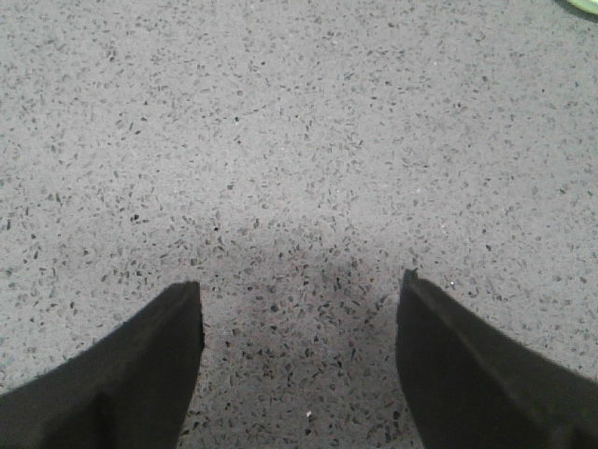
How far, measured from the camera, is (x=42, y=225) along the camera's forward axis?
0.604ft

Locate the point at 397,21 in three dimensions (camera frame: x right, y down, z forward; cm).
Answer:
(4.9, -9.2, 23.3)

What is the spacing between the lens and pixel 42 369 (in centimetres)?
16.6

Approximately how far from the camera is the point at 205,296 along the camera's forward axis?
0.179 meters

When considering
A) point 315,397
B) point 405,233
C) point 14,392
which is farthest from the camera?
point 405,233

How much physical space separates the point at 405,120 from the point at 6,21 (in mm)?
192

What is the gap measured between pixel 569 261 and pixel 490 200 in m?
0.041

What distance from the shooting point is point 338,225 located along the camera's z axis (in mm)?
193

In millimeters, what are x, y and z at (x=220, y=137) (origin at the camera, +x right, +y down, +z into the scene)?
(-35, -30, 203)

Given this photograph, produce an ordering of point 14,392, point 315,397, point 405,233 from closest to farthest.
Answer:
1. point 14,392
2. point 315,397
3. point 405,233

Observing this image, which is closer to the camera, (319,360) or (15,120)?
(319,360)

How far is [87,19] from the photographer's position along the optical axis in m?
0.219

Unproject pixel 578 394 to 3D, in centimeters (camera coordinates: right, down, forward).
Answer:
(4.1, 2.8, 6.7)

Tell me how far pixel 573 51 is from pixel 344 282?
0.560 feet

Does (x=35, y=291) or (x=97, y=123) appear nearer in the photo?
(x=35, y=291)

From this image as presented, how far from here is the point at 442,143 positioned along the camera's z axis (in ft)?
0.693

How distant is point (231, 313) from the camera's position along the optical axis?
0.178m

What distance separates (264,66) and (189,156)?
0.057 meters

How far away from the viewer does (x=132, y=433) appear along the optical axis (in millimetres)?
76

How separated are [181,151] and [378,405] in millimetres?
130

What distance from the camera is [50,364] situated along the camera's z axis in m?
0.167

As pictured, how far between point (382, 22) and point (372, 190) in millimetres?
91

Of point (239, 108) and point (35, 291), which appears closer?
point (35, 291)
